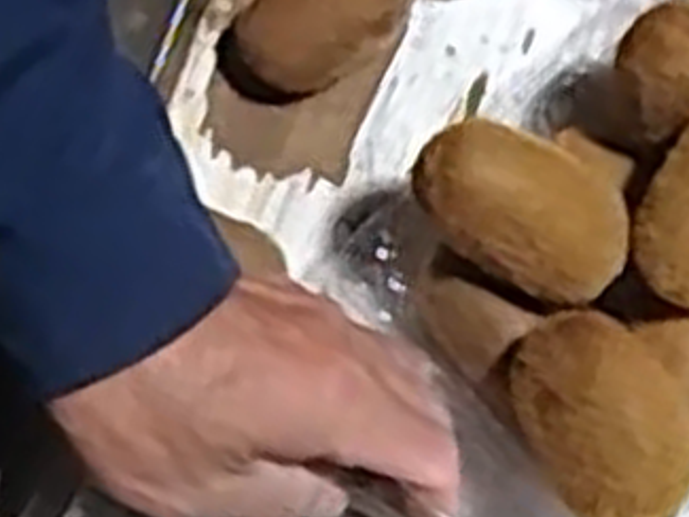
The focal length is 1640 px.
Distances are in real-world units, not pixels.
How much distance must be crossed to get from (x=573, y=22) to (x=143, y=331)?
0.667 ft

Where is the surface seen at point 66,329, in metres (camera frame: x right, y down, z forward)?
(-0.073, 0.019, 0.441)

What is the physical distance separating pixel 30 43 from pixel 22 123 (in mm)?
21

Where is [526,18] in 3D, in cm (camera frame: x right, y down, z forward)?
(6.3, -8.4, 56.6)

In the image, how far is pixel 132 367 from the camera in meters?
0.44

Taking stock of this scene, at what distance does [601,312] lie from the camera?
49.3cm

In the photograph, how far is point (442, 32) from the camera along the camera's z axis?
56.7 cm

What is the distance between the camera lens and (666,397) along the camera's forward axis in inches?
18.82

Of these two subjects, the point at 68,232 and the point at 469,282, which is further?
the point at 469,282

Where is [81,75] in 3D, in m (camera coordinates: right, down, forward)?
(-0.069, -0.048, 0.439)

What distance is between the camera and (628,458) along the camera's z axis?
1.532 feet

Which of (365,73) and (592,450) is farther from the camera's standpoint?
(365,73)

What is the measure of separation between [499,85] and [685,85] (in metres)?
0.09

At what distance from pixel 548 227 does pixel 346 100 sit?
0.379 ft

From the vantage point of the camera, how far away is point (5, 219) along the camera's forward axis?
431 millimetres

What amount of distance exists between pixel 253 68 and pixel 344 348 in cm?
13.0

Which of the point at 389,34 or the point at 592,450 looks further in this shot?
the point at 389,34

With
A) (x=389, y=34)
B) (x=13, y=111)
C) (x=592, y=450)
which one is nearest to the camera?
(x=13, y=111)

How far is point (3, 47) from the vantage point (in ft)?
1.40

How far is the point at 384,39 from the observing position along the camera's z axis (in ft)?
1.81

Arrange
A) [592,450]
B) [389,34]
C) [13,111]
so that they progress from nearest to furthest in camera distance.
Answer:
[13,111] < [592,450] < [389,34]

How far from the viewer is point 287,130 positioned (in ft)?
1.86
